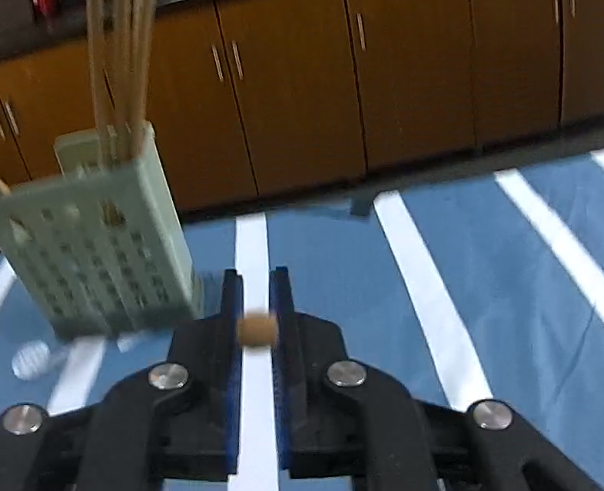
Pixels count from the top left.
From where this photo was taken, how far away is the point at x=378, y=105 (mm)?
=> 1467 millimeters
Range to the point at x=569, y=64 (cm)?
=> 145.5 centimeters
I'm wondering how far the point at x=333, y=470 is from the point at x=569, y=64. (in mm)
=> 1836 millimeters
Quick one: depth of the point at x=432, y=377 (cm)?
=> 28.5 centimeters
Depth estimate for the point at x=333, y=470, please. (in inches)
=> 2.8 inches
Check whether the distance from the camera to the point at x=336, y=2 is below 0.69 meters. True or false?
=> False
